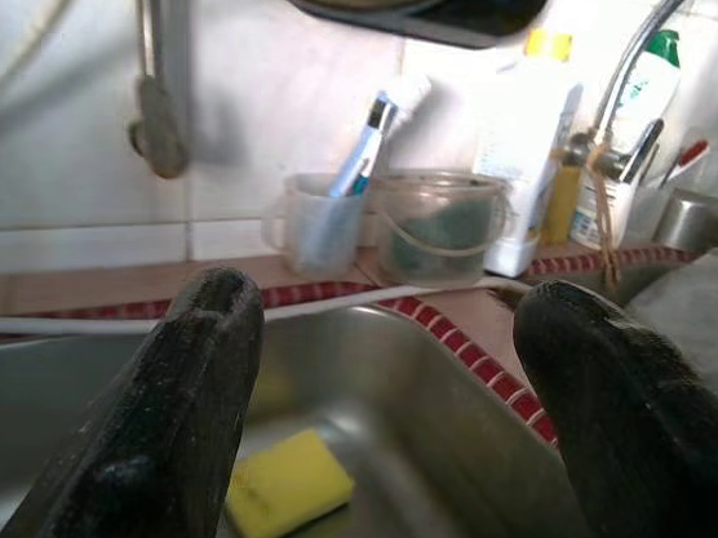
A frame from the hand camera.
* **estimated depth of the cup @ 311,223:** 0.435 m.
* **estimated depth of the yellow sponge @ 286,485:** 0.420 m.
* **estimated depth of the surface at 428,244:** 0.433 m.
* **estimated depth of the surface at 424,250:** 0.434 m.
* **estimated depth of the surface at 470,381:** 0.384 m.
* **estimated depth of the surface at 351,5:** 0.391 m.
